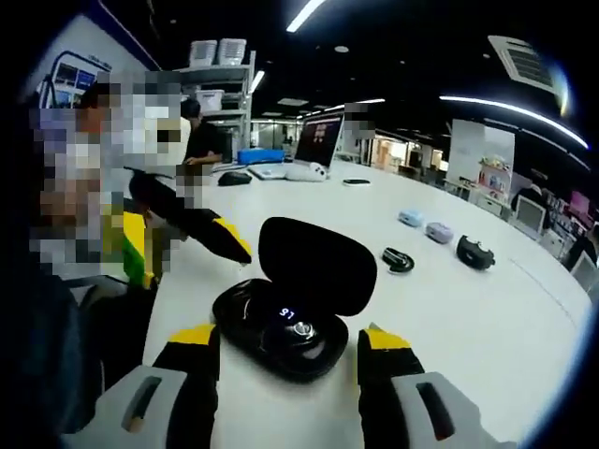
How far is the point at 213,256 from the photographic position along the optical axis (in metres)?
0.209

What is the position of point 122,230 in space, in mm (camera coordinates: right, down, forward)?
(-89, -3, 74)

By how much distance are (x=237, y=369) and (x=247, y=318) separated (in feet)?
0.113

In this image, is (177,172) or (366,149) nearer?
(177,172)

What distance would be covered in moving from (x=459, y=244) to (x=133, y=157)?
1.389 feet

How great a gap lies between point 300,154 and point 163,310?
874 millimetres

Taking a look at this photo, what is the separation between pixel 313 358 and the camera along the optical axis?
9.3 centimetres

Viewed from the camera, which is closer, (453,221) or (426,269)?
(426,269)

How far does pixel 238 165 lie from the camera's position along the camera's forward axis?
1.077 metres

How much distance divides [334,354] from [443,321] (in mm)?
114

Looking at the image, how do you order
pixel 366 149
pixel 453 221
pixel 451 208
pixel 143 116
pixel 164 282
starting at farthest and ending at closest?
pixel 366 149 → pixel 451 208 → pixel 453 221 → pixel 164 282 → pixel 143 116

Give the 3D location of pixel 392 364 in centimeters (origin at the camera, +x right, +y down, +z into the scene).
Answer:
(4.1, 5.2, 6.1)

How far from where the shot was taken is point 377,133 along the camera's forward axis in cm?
483.5

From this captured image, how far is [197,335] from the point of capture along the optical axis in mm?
87

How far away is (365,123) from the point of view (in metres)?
4.847

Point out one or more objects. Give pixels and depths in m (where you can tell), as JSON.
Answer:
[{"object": "grey case", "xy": [438, 232], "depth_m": 0.265}, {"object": "glossy black earbud case", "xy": [279, 335], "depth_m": 0.104}, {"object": "person", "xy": [201, 136], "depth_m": 1.161}, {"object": "light-blue case", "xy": [410, 218], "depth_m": 0.321}, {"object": "laptop", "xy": [318, 140], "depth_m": 0.729}, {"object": "white table", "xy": [468, 318]}]

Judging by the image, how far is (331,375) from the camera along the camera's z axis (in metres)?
0.097

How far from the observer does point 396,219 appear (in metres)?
0.348
